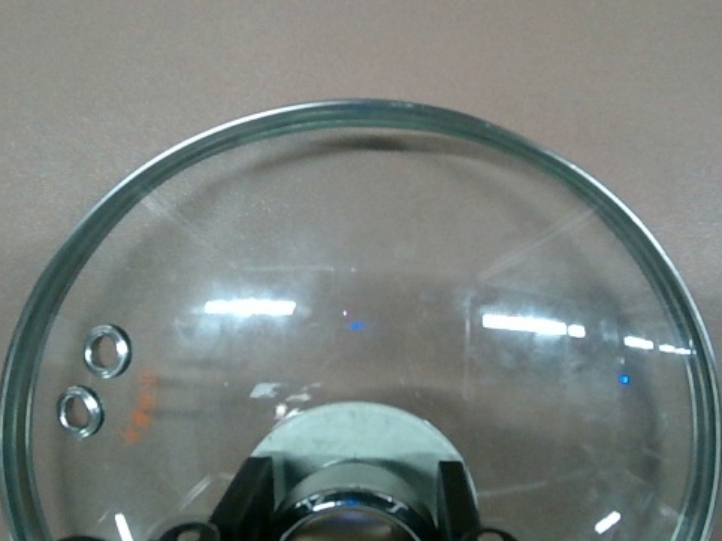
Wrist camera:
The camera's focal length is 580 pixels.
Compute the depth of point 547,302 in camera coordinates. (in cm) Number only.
19.2

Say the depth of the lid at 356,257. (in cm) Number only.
19.5

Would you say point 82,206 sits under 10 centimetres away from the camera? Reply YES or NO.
NO

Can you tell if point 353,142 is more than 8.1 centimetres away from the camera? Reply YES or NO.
YES

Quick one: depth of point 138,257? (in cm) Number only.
19.9

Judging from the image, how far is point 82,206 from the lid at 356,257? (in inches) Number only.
4.1

